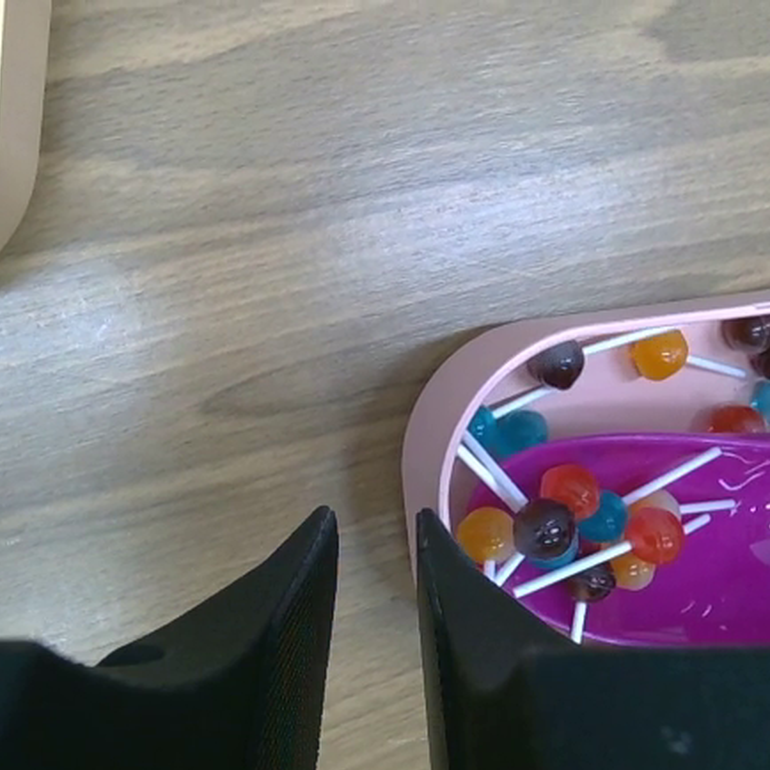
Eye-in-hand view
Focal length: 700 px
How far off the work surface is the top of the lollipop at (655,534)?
1.7 in

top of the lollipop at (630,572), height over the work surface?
1.5 in

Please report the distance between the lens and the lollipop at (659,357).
7.6 in

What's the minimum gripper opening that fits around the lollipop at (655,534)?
0.5 in

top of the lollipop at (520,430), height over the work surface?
0.6 in

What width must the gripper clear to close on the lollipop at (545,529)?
0.6 in

